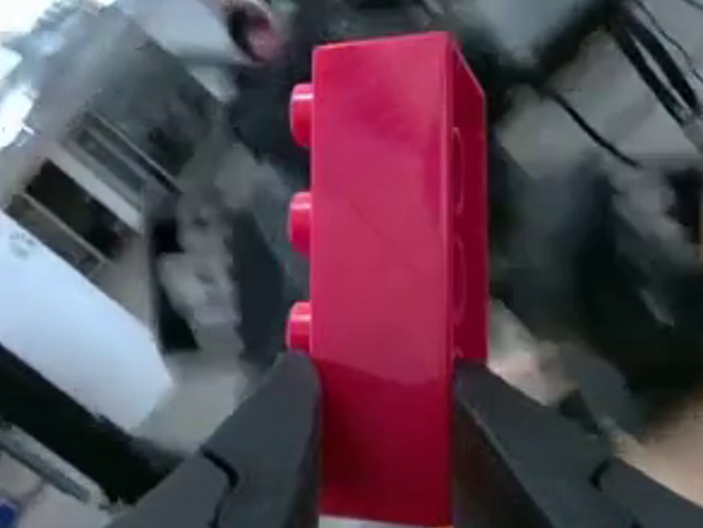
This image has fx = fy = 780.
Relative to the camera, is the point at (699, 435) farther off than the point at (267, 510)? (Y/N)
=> Y
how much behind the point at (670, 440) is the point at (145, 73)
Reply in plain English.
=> Roughly 3.9 m farther from the camera.
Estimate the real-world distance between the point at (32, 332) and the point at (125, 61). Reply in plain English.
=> Best guess: 1.6 m.
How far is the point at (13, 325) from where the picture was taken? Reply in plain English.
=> Roughly 3.9 m from the viewpoint.
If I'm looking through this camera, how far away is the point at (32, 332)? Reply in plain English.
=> Somewhere near 4.0 m.
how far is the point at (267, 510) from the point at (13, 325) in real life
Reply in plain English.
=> It comes to 4.2 m.
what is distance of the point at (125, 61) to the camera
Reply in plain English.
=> Estimated at 4.4 m.
